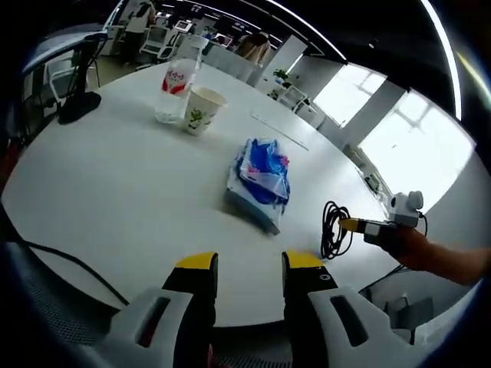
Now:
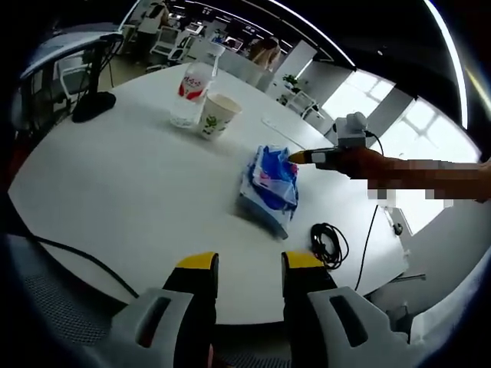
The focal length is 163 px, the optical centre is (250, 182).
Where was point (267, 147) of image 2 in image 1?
[256, 140]
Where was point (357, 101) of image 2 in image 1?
[348, 94]
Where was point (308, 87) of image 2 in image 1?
[299, 82]
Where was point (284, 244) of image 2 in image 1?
[275, 240]
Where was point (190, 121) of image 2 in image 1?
[176, 116]
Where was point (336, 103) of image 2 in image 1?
[327, 97]
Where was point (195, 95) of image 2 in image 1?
[179, 89]
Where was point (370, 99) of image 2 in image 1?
[362, 92]
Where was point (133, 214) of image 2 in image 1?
[116, 213]
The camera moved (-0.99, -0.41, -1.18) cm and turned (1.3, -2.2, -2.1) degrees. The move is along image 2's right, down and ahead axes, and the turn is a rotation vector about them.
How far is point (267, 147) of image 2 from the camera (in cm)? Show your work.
Match in image 1: (256, 140)
Lens distortion: small
With the camera's turn undone = (256, 140) rotated by (-1.3, 2.2, 2.1) degrees = (264, 144)
Disparity in x = 264 - 267 = -3 px, too small to triangulate
Depth ≈ 36.9 cm
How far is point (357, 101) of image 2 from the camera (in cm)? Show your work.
Match in image 1: (348, 94)
Lens distortion: too large to triangulate
Depth ≈ 287.2 cm
